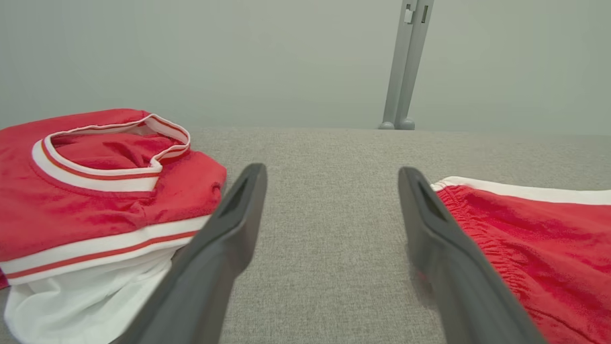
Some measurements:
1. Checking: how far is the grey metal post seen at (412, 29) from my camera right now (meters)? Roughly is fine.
Approx. 0.64 meters.
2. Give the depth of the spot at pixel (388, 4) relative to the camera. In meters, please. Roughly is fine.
Approx. 0.61 meters.
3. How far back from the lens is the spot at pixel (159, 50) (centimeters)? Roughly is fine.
Approx. 63 centimeters.
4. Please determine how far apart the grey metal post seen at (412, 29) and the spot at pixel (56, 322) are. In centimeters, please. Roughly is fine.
Approx. 69 centimeters.
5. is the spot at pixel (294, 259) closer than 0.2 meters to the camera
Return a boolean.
False
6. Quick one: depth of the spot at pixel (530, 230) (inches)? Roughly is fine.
Approx. 9 inches.
